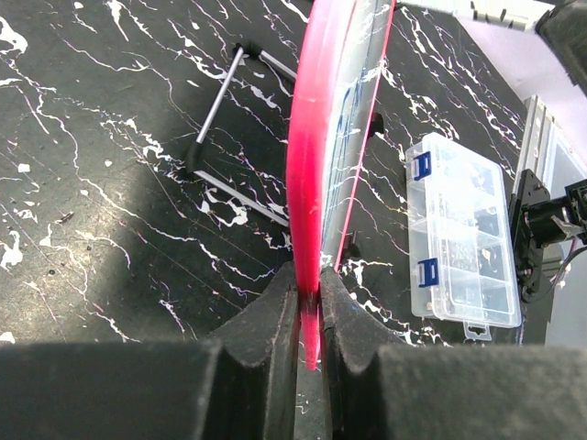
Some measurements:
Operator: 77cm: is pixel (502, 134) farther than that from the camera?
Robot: nope
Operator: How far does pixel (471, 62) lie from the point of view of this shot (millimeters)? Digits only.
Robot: 616
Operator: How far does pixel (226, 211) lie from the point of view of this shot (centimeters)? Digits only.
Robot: 31.9
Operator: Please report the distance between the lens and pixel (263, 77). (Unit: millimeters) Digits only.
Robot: 376
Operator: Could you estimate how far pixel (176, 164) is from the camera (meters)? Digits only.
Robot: 0.307
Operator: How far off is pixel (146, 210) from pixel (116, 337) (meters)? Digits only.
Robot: 0.087
